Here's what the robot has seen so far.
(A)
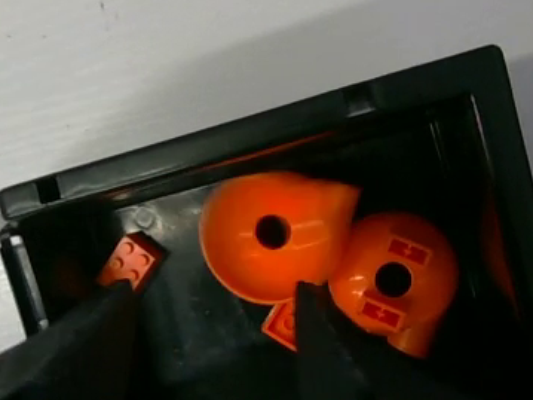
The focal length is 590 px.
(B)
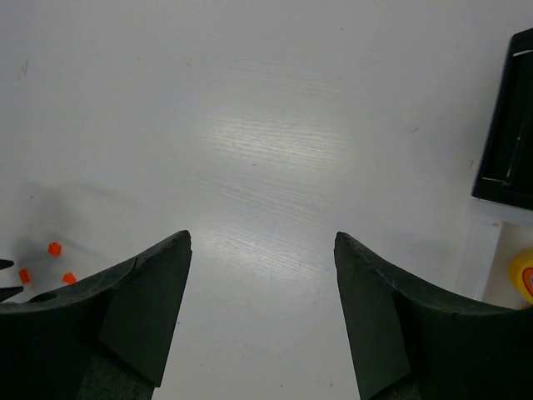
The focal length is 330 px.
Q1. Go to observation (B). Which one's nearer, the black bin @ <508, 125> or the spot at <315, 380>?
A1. The black bin @ <508, 125>, I think.

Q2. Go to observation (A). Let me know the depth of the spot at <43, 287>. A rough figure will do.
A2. The camera is 21 cm from the spot at <43, 287>.

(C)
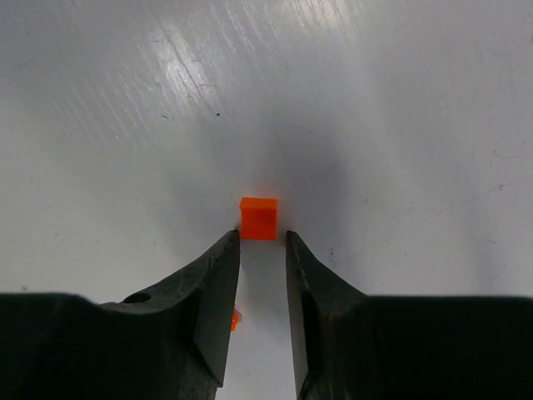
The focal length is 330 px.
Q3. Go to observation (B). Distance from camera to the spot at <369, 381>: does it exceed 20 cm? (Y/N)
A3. N.

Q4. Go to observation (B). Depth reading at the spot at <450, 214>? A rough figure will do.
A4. Depth: 28 cm.

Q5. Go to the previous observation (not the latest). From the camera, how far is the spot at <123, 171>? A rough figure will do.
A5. The spot at <123, 171> sits about 44 cm away.

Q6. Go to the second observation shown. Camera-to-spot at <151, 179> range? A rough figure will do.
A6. I'd say 42 cm.

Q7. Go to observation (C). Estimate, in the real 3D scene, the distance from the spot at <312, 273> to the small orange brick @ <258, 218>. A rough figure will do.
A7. Somewhere around 5 cm.

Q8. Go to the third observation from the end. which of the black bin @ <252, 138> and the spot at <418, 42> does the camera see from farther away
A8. The spot at <418, 42>.

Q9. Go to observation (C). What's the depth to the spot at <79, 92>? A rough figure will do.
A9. Its depth is about 13 cm.

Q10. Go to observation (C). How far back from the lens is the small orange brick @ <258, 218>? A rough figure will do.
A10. About 14 cm from the camera.

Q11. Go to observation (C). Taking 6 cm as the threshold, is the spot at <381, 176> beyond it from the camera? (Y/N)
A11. Y.

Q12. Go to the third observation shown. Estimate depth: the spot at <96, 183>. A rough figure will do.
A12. 15 cm, roughly.

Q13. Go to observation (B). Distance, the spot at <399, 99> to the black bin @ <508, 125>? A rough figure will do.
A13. Straight line: 9 cm.

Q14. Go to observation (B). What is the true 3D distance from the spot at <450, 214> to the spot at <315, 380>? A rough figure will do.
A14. Estimated: 22 cm.

